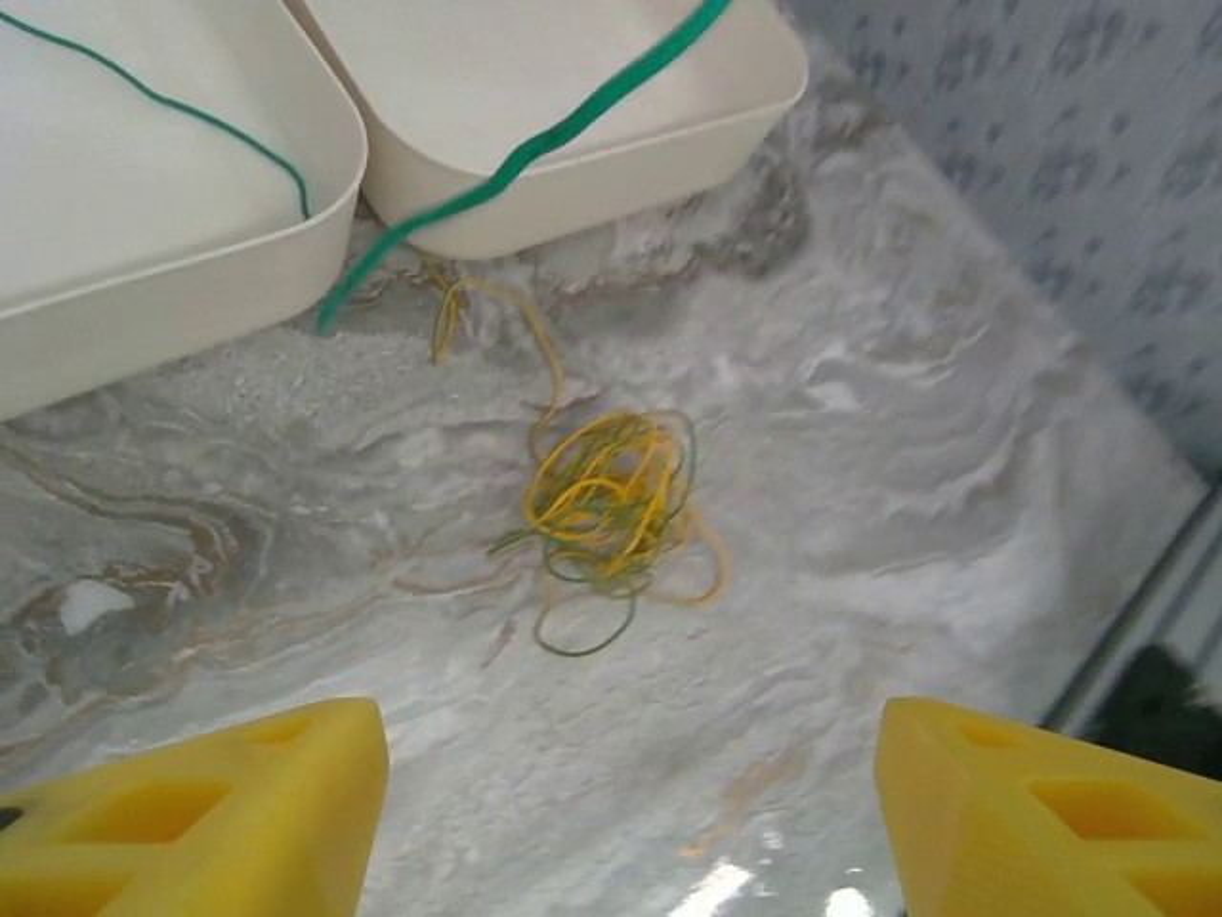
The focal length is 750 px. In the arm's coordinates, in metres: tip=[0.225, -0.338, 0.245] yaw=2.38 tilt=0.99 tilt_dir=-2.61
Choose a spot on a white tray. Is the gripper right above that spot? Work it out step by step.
White tray: pixel (155, 243)
Where the gripper would land: (400, 814)
Gap right in the image ≈ -0.136 m
Gap up in the image ≈ 0.219 m
Image right, in the arm's axes = (cos(yaw), sin(yaw)) = (cos(2.38), sin(2.38)) = (-0.724, 0.690)
Image up, in the arm's axes = (-sin(yaw), cos(yaw)) = (-0.690, -0.724)
Move = gap right × image right + gap up × image up = -0.136 × (-0.724, 0.690) + 0.219 × (-0.690, -0.724) = (-0.053, -0.252) m
Target = tip + move = (0.225, -0.338) + (-0.053, -0.252) = (0.172, -0.590) m
Distance to move = √((-0.053)² + (-0.252)²) = 0.258 m
Lined up (within 0.02 m)? 0.258 ≥ 0.02, so no
